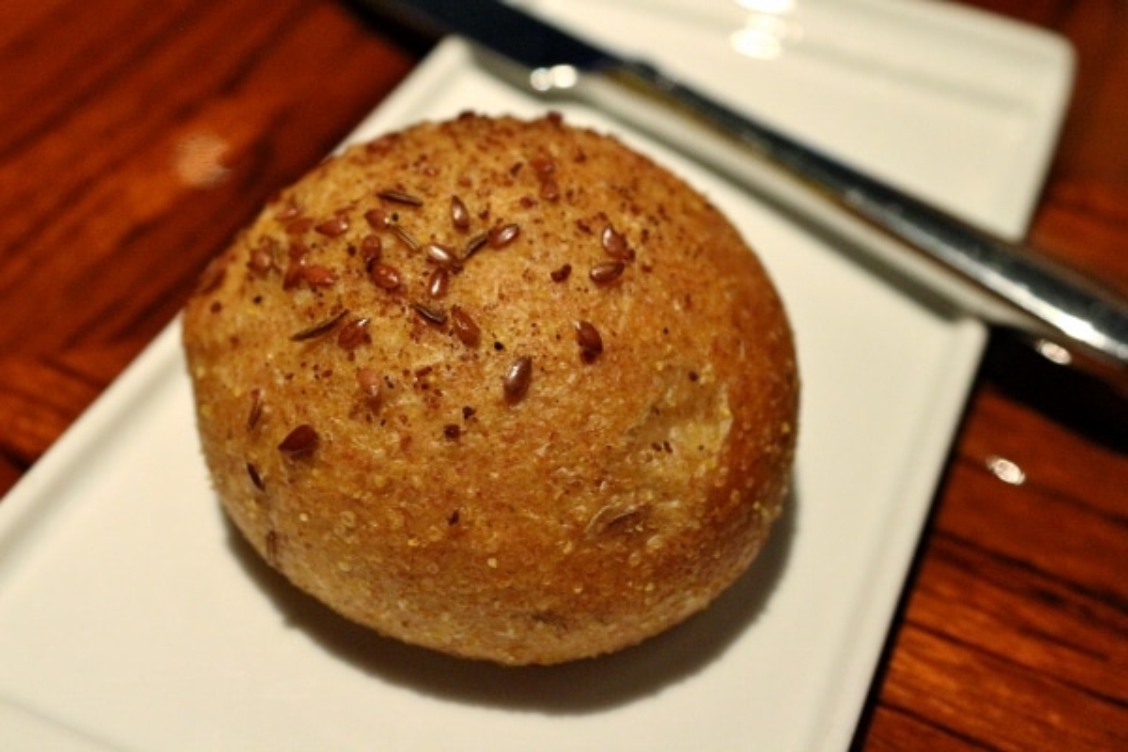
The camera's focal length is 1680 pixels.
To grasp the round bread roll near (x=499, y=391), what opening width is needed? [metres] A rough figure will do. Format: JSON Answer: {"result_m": 0.07}
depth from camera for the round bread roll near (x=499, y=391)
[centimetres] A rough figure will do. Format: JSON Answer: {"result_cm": 19}
